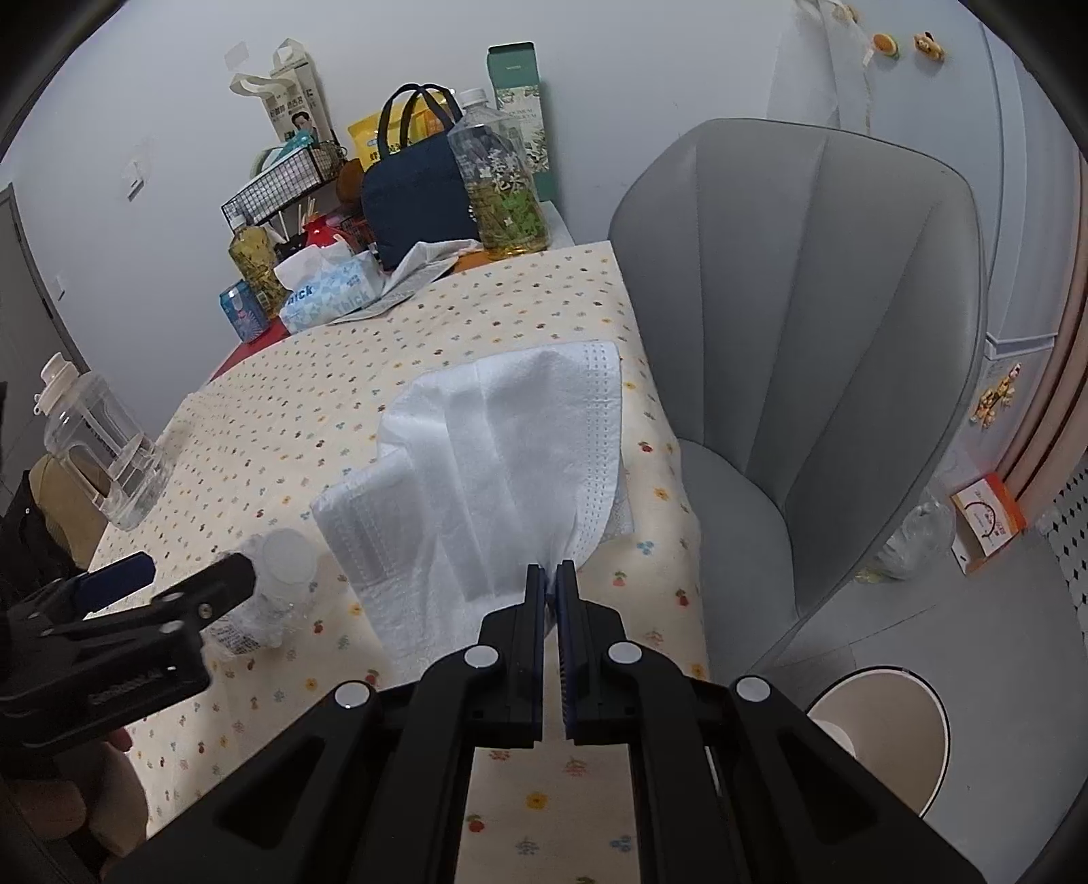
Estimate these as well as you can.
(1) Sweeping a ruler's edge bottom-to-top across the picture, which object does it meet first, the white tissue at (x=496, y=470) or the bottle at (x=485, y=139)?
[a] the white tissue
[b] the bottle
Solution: a
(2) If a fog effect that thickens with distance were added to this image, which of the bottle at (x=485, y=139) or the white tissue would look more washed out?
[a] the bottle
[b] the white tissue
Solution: a
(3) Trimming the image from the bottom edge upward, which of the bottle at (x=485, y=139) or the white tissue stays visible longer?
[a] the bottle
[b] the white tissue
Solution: a
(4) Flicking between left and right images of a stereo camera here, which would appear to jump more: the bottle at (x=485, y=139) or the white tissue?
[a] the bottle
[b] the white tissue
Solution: b
